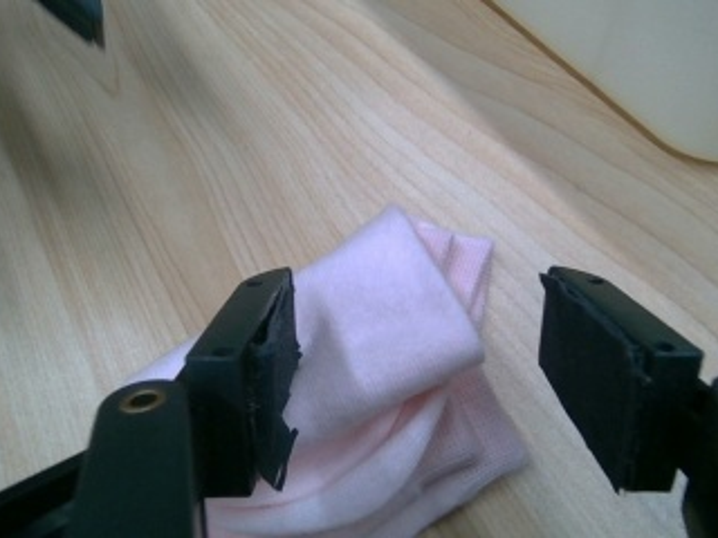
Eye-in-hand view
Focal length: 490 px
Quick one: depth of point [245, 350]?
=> 0.067 m.
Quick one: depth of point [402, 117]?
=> 0.172 m.
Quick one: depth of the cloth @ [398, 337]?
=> 0.107 m.
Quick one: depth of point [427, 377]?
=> 0.105 m.
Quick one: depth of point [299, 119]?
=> 0.176 m.
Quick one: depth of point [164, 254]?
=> 0.153 m.
